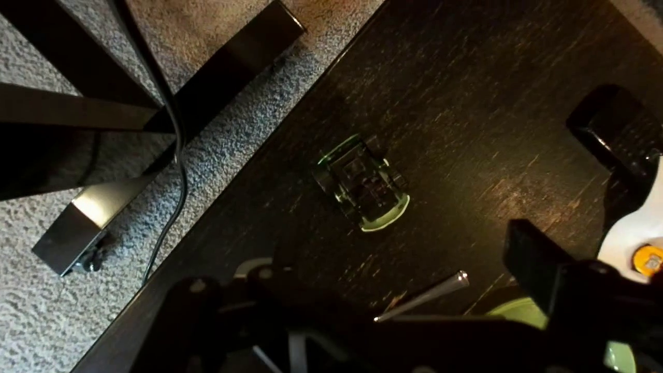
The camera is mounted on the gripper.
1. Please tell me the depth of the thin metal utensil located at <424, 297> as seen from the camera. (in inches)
15.3in.
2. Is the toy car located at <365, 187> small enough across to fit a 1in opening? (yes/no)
No.
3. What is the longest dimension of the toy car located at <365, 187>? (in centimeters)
9.0cm.
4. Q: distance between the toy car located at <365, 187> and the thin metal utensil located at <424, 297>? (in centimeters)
13.5cm.
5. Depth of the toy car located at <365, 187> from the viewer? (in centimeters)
35.1cm.
